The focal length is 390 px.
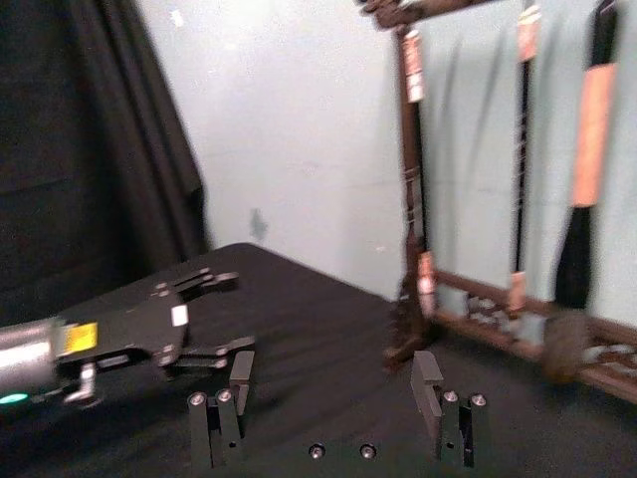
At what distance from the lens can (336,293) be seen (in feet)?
1.909

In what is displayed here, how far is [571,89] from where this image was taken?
29.2cm

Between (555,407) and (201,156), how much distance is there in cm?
79.6

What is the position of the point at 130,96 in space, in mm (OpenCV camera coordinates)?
(-403, -312, 846)

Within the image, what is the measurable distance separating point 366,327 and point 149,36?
2.614ft

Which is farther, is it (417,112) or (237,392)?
(417,112)

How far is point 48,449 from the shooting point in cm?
39.1

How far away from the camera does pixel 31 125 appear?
2.458ft

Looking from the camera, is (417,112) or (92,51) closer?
(417,112)

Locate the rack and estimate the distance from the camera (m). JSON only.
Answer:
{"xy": [418, 199], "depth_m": 0.352}

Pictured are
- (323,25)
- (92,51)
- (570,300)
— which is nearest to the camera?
(570,300)

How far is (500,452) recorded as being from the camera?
313mm

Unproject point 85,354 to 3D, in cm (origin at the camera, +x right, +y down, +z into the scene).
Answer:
(-17.8, 8.8, 29.9)

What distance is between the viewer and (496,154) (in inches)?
14.03

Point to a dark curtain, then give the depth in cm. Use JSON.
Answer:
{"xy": [91, 149], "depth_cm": 82.6}

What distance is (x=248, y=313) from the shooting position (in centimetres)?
57.6

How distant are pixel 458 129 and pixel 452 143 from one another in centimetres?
1.5

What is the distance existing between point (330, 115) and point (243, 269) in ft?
1.093

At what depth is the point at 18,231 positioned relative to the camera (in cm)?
75.3
